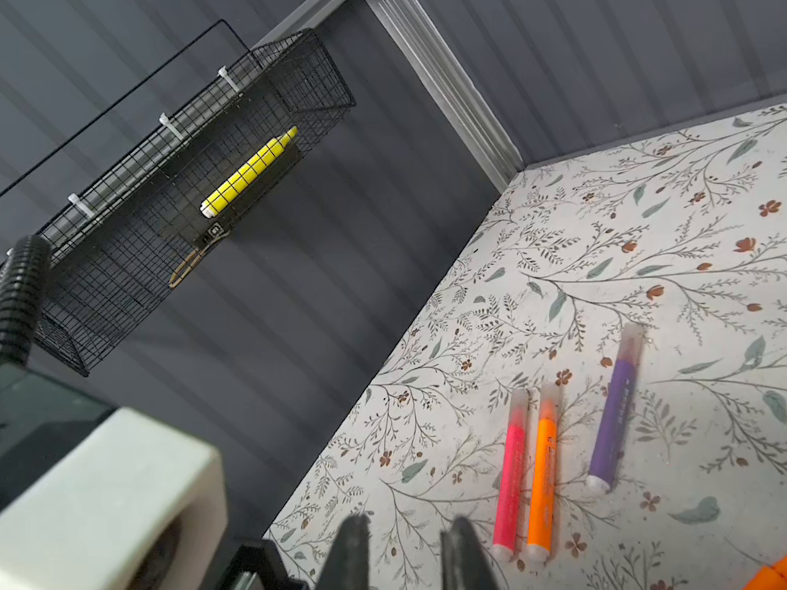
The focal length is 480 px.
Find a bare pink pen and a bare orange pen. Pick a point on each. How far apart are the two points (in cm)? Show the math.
Bare pink pen: at (513, 467), depth ≈ 37.5 cm
Bare orange pen: at (546, 434), depth ≈ 37.6 cm
Gap in the image plane ≈ 3.5 cm
Depth gap = 37.6 - 37.5 = 0.1 cm
Straight-line distance = √(gap in the image plane² + depth gap²) = √(3.5² + 0.1²) = 3.5 cm
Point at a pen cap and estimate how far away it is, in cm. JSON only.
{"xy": [633, 332], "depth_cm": 39.2}
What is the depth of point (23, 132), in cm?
50.1
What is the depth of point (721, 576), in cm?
25.5
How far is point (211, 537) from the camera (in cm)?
8.9
